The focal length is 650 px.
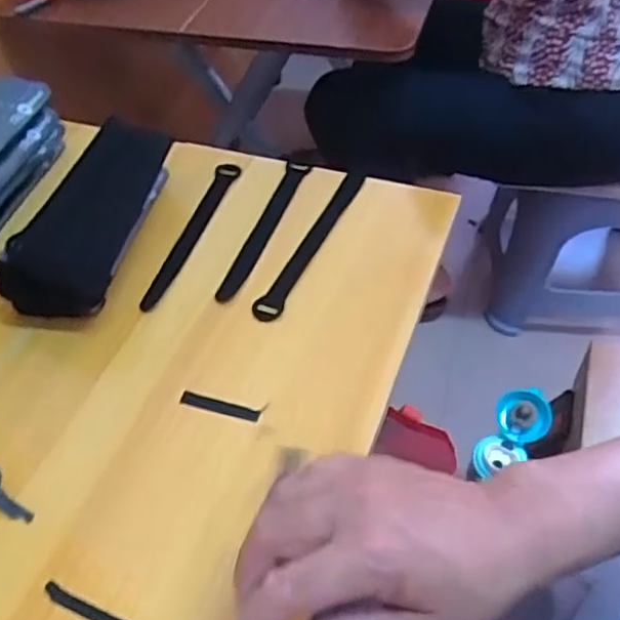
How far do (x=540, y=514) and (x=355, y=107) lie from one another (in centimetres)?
66.8

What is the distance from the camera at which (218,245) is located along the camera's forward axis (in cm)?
58.7

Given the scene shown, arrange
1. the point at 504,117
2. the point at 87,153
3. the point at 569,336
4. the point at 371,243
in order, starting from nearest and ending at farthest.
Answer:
the point at 371,243
the point at 87,153
the point at 504,117
the point at 569,336

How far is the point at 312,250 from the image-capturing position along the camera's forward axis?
22.58 inches

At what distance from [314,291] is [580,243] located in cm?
68.3

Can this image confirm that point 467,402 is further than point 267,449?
Yes

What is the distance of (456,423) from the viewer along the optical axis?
1231 mm

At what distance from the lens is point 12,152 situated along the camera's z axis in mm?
617

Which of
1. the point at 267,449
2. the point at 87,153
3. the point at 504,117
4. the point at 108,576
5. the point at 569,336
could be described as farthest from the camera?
the point at 569,336

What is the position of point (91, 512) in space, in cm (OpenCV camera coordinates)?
(-14.4, 13.4, 43.1)

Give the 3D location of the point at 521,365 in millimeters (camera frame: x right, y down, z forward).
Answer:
(376, 98, 1166)

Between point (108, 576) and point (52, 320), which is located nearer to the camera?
point (108, 576)

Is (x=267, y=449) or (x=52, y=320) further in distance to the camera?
(x=52, y=320)

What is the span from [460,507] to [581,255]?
2.974 ft

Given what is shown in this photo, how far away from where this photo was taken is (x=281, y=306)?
21.01 inches

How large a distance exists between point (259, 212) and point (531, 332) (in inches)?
26.67

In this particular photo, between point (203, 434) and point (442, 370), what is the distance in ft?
2.59

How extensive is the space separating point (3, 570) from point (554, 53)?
0.76m

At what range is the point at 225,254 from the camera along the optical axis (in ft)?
1.93

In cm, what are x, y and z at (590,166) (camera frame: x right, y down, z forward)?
(37.3, -19.1, 87.2)

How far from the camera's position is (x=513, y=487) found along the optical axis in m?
0.32

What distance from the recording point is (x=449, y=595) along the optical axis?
0.937 feet

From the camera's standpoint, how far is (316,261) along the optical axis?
1.856ft
